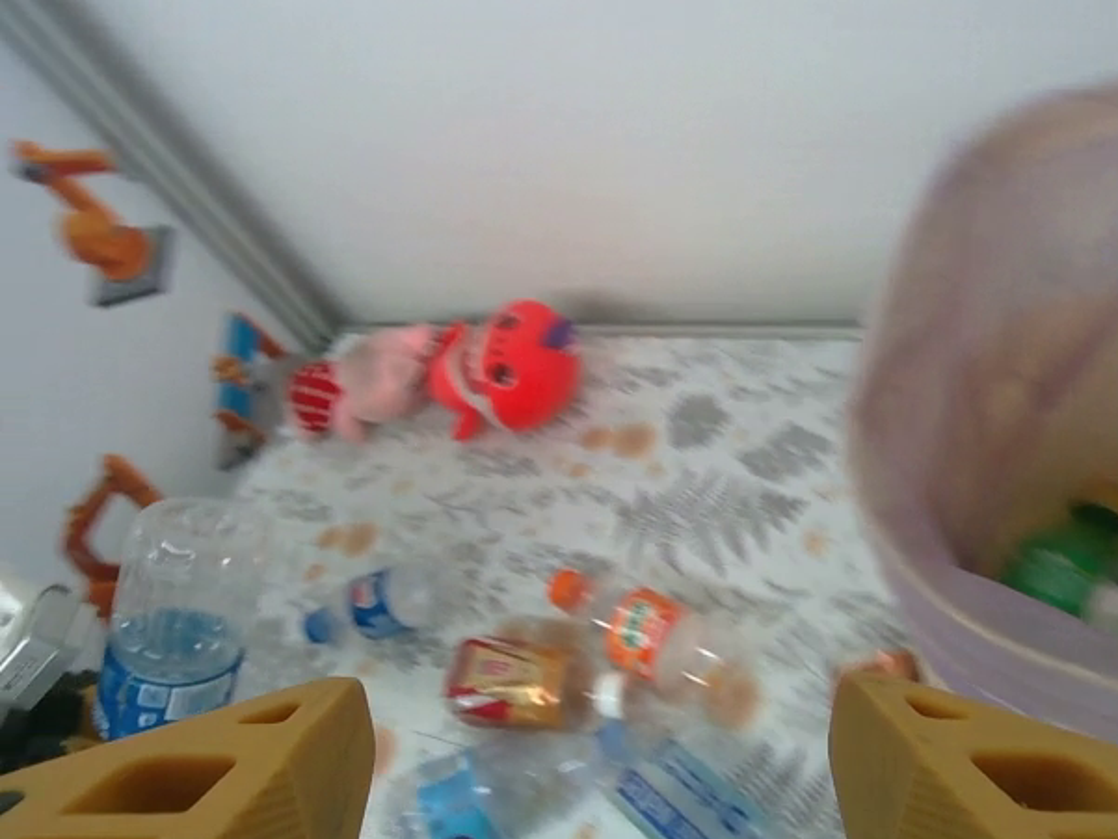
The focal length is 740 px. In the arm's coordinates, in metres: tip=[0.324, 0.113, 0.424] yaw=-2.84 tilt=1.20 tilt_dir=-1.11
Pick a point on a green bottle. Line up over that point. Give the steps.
Green bottle: pixel (1064, 564)
Where the gripper would land: below the image
Offset right in the image ≈ 0.146 m
Offset up in the image ≈ 0.180 m
Image right, in the arm's axes = (cos(yaw), sin(yaw)) = (cos(-2.84), sin(-2.84)) = (-0.955, -0.297)
Image up, in the arm's axes = (-sin(yaw), cos(yaw)) = (0.297, -0.955)
Move = offset right × image right + offset up × image up = 0.146 × (-0.955, -0.297) + 0.180 × (0.297, -0.955) = (-0.086, -0.215) m
Goal = tip + move = (0.324, 0.113) + (-0.086, -0.215) = (0.238, -0.102) m
Distance to move = √((-0.086)² + (-0.215)²) = 0.232 m
Lined up before the move (within 0.02 m)? 0.232 ≥ 0.02, so no
